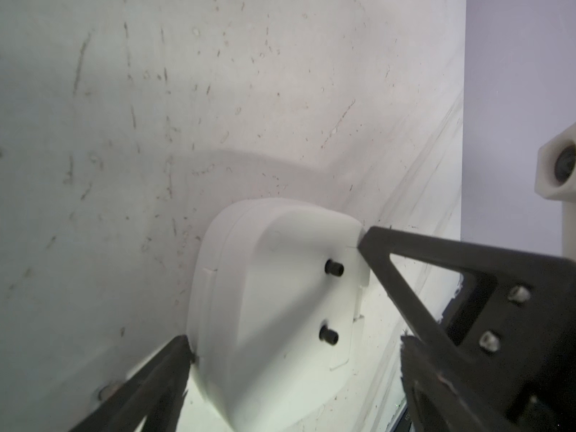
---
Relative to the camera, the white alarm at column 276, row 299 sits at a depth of 9.8 cm.
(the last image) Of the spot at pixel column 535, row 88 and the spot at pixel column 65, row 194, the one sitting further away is the spot at pixel column 535, row 88.
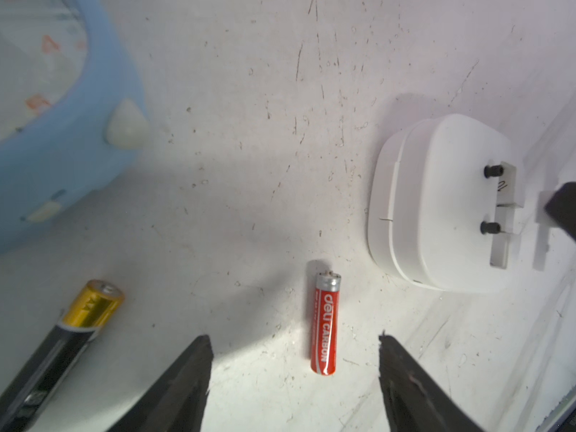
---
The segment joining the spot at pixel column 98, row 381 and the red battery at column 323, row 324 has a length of 10.0 cm.
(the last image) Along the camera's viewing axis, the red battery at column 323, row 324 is 12.9 cm out.
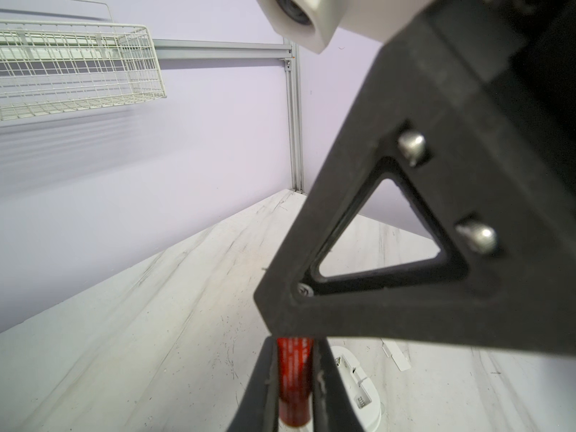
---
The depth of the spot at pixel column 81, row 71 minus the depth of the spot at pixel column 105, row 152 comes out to -6.3 cm.
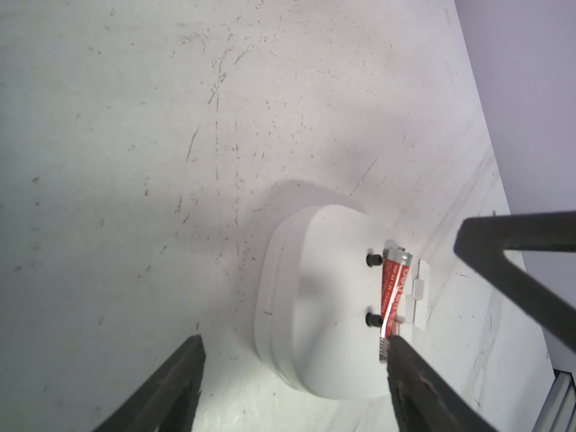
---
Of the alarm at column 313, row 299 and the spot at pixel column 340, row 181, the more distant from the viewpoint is the spot at pixel column 340, row 181.
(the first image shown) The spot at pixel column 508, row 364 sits 8.6 cm from the camera.
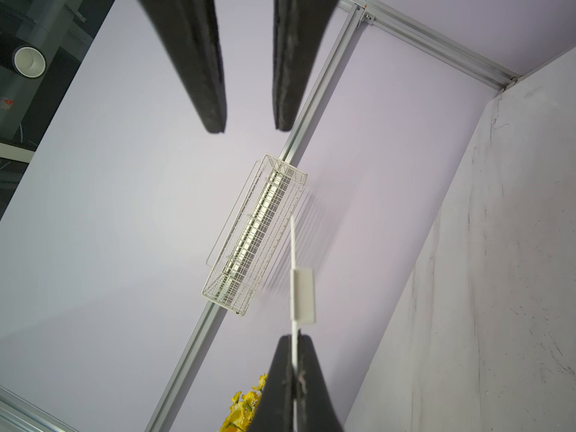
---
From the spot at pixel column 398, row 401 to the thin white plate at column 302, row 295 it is 48.0 cm.
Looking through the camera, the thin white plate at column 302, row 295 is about 8.4 cm away.
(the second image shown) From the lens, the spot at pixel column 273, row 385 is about 13.0 cm away.
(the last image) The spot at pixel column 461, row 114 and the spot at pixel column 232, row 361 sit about 81.1 cm from each other.
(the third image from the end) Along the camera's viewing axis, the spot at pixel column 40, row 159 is 42.0 cm out.
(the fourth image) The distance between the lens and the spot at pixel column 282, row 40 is 18.6 cm.
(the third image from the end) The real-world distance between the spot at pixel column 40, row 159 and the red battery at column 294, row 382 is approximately 55.8 cm.
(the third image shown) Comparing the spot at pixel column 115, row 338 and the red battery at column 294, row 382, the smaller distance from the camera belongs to the red battery at column 294, row 382.
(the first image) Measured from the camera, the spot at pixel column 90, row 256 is 8.8 cm away.
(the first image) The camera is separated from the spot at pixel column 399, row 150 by 24.1 cm.
